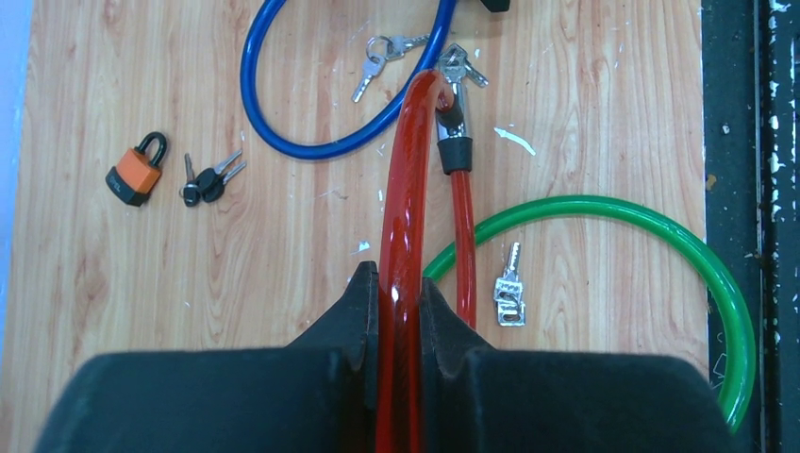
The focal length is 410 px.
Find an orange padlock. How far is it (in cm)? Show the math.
Position in the image: (131, 178)
Edge pixels: (118, 197), (166, 142)
Size in pixels = sqrt((166 - 118)**2 + (197 - 142)**2) = 73 px
Real size ~ 6.9 cm
Depth = focal length * real size / size in pixels = 410 * 6.9 / 73 = 38.8 cm
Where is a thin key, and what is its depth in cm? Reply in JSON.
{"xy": [401, 44], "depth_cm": 31.4}
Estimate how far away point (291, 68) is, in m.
0.353
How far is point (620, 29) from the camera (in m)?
0.260
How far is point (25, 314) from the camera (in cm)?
46.9
